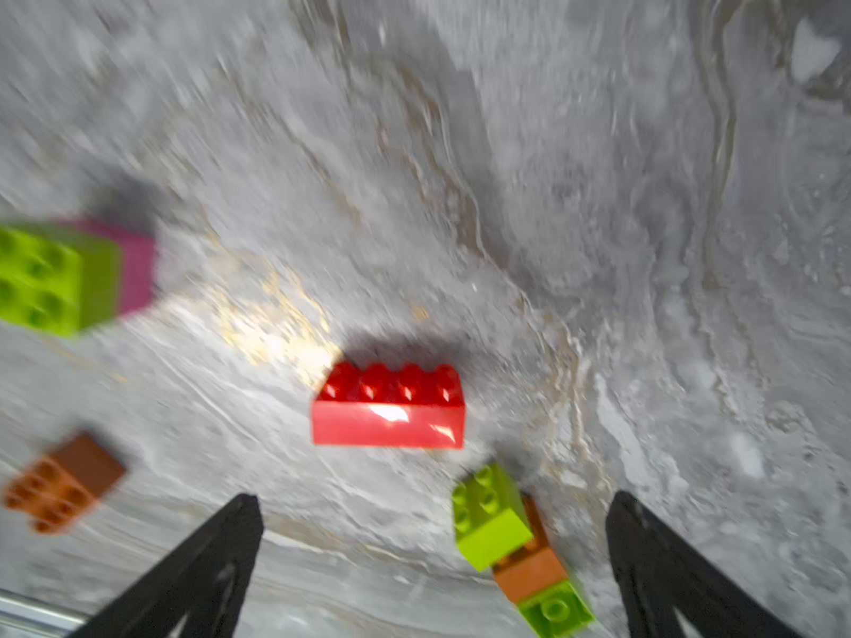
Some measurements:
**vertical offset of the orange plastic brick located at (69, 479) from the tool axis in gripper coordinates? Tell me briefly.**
The gripper should go 5.8 cm down.

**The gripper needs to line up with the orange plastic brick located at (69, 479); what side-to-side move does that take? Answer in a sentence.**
In the left-right direction, the orange plastic brick located at (69, 479) is displaced from the claw by 17.9 cm left.

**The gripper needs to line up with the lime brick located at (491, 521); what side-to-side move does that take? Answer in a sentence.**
In the left-right direction, the lime brick located at (491, 521) is displaced from the claw by 2.5 cm right.

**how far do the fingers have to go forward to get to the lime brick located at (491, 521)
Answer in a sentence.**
To be level with the lime brick located at (491, 521), the gripper must still advance 4.5 cm.

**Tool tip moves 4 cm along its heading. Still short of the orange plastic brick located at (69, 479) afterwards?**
yes

